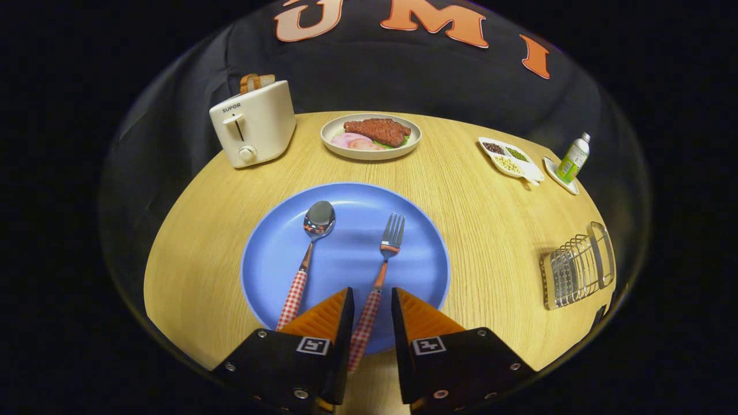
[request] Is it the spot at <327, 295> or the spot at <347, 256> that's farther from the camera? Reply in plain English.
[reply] Of the spot at <327, 295> and the spot at <347, 256>, the one sitting further away is the spot at <347, 256>.
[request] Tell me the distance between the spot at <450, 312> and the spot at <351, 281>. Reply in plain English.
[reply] A straight line from the spot at <450, 312> to the spot at <351, 281> would be 11.1 cm long.
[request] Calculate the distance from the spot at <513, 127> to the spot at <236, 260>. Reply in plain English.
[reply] A straight line from the spot at <513, 127> to the spot at <236, 260> would be 88.8 cm long.
